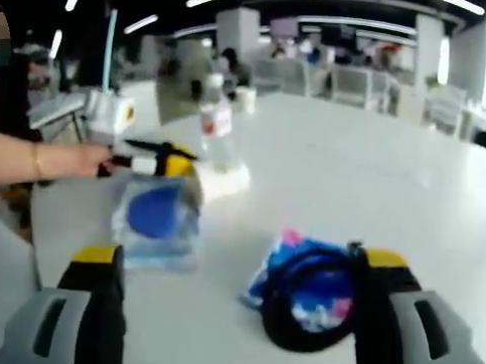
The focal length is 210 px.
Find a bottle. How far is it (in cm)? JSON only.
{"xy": [219, 148], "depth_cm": 43.1}
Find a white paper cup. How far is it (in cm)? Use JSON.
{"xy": [246, 95], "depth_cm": 73.1}
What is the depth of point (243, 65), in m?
2.995
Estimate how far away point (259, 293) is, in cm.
18.0
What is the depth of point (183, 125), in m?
0.662
